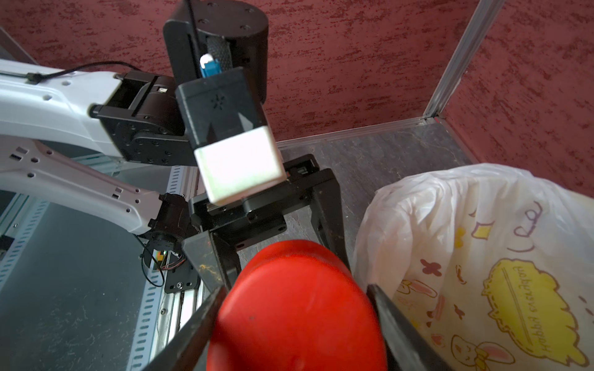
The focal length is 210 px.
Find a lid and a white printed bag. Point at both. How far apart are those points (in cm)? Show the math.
Lid: pixel (299, 314), depth ≈ 7.2 cm
White printed bag: pixel (482, 257), depth ≈ 22.2 cm
Gap across the image ≈ 20.2 cm
Depth gap = 22.2 - 7.2 = 15.0 cm
Straight-line distance = √(gap across the image² + depth gap²) = √(20.2² + 15.0²) = 25.2 cm
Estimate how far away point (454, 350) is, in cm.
29.4
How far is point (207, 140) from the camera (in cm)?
7.7
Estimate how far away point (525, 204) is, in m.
0.19
